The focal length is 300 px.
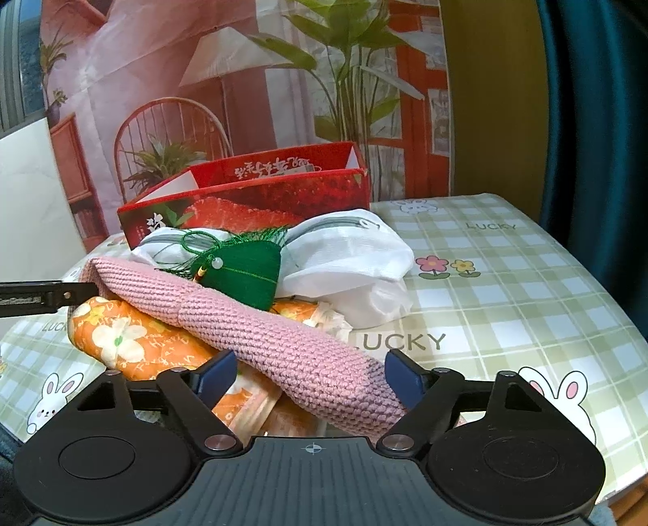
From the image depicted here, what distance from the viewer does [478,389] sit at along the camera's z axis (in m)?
0.078

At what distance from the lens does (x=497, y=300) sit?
28.0cm

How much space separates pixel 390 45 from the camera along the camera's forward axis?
0.469 metres

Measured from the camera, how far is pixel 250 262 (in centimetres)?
21.1

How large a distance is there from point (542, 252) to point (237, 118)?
0.675m

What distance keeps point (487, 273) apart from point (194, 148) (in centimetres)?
71.3

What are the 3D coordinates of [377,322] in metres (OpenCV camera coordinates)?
(0.064, 0.035, 0.271)

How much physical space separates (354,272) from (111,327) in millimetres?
170

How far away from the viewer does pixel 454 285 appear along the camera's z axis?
1.034 ft

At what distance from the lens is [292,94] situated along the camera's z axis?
22.63 inches

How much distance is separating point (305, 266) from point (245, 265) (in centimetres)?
4.3

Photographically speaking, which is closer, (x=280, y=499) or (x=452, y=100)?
(x=280, y=499)

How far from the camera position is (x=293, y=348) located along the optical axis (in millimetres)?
150

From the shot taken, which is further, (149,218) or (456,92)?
(456,92)

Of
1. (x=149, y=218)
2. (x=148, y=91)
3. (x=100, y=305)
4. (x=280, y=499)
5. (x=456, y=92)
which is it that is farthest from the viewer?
(x=148, y=91)

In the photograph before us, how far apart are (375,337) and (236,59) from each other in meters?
0.666

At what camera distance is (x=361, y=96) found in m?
0.548

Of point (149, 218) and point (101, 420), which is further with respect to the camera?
point (149, 218)

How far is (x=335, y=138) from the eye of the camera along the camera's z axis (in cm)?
61.4

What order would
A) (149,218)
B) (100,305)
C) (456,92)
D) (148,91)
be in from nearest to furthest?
(100,305) → (149,218) → (456,92) → (148,91)

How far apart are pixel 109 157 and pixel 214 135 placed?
0.398 metres

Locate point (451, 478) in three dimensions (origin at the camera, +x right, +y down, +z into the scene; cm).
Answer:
(2.6, 3.6, 4.2)

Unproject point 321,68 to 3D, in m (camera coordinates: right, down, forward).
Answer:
(0.029, -0.462, 0.528)
